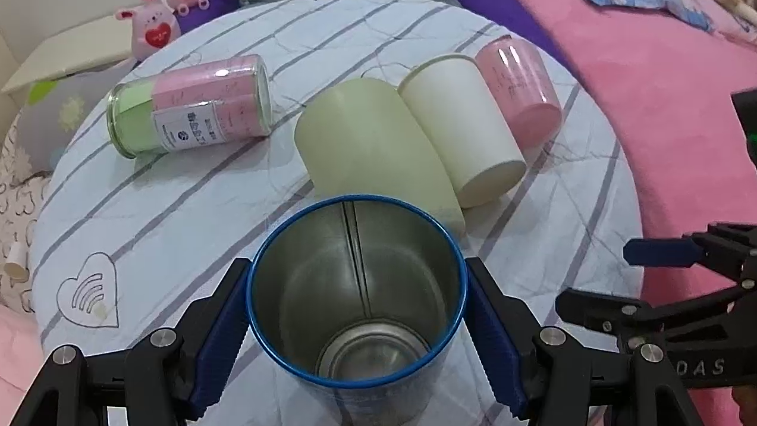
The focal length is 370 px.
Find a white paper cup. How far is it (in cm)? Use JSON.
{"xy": [446, 95], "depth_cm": 22.4}
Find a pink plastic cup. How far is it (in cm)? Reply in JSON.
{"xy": [509, 63], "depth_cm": 24.9}
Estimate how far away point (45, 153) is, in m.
0.841
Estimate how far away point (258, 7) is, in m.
0.468
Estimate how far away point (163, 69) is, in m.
0.378
